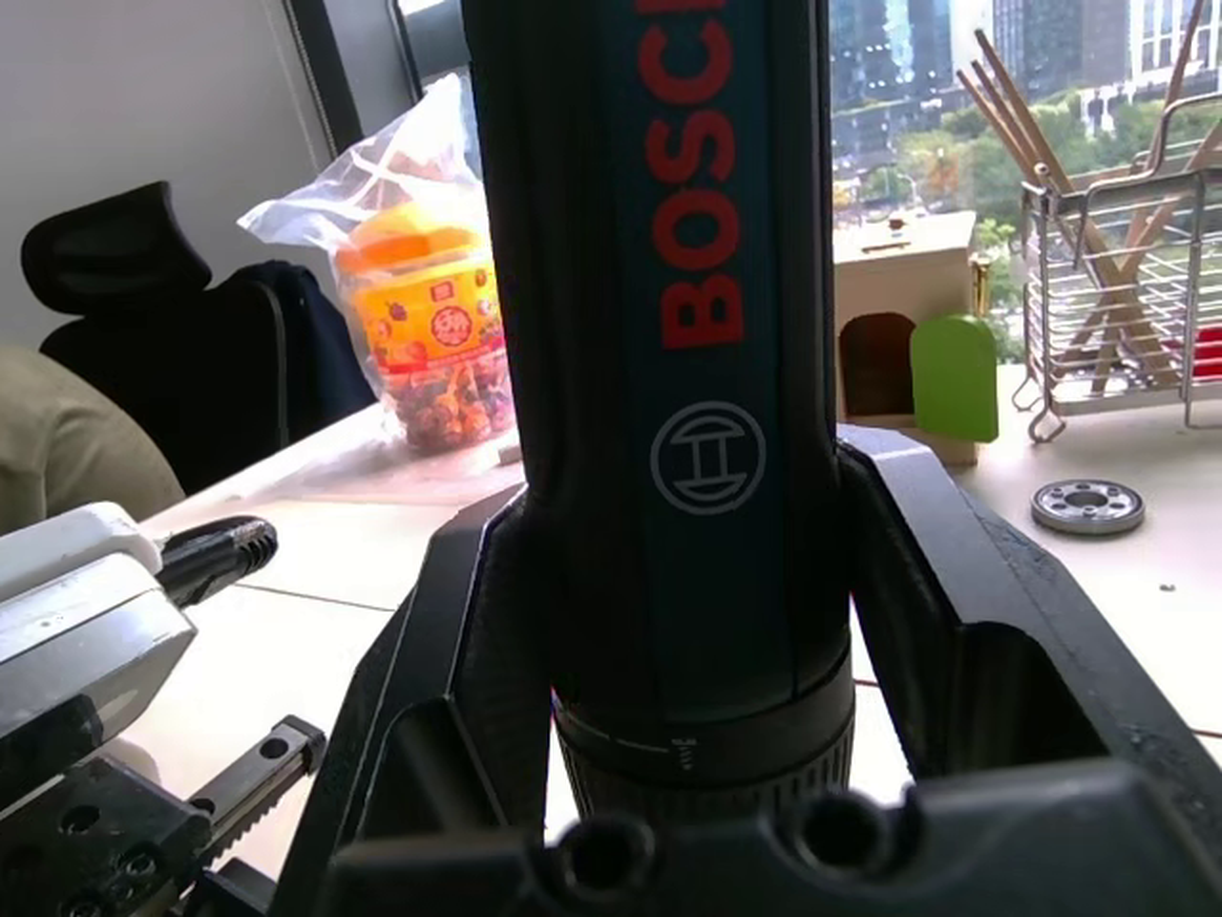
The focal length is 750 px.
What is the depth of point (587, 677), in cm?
8.3
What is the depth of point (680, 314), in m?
0.067
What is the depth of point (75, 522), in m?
0.124
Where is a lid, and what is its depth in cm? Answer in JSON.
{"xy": [405, 234], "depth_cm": 58.8}
